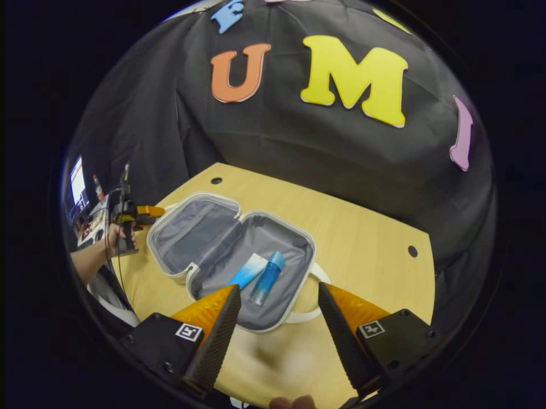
Give the depth of the point at (141, 116) relative to the camera. (Unit: cm) 61.5
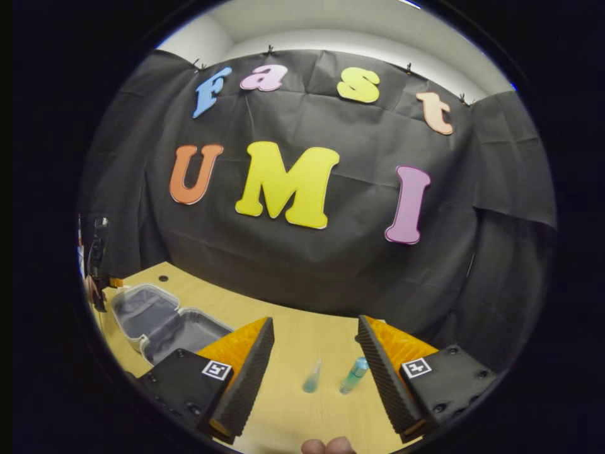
Give the depth of the point at (471, 195) relative to the camera. (Unit: cm) 69.0
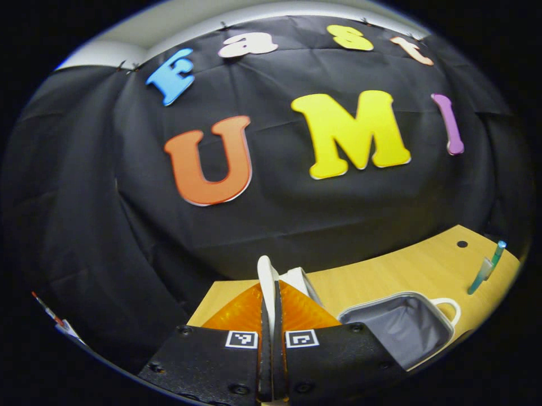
Give the depth of the point at (312, 136) relative to the camera. (Unit: cm) 51.5
